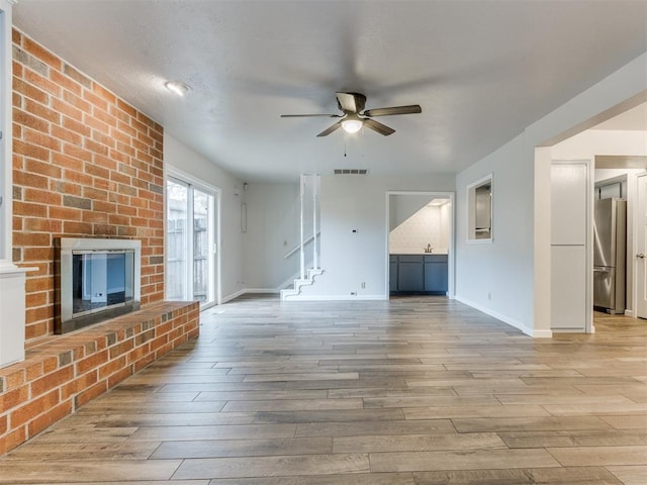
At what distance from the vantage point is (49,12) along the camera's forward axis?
1921 mm

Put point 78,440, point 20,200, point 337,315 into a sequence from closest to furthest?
point 78,440 → point 20,200 → point 337,315

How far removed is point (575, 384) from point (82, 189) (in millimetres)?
4209

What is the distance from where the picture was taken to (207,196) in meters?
5.56

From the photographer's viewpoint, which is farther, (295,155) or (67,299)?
(295,155)

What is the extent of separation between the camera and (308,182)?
709 cm

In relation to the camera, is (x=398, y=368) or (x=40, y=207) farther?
(x=398, y=368)

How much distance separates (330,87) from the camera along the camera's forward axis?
2.79m

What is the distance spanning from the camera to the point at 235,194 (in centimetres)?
665

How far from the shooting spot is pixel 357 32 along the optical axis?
6.78ft

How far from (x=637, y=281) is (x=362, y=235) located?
430cm

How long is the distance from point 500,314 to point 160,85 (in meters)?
4.97

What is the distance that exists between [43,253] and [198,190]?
3.01 meters

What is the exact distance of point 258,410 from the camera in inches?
83.2

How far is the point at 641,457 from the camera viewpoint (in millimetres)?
1649

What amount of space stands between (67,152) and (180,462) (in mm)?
2345

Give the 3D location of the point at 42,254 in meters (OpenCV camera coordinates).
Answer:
(-1.95, 0.08, 2.25)

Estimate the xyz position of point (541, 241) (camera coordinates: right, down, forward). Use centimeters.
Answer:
(253, -1, 375)

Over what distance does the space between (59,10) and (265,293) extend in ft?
19.6

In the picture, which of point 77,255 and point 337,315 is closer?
point 77,255

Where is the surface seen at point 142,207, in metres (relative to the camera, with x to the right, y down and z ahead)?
(-1.93, -0.37, 3.44)

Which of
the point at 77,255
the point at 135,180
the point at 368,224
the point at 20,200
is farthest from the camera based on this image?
the point at 368,224

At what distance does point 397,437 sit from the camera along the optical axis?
1815 mm
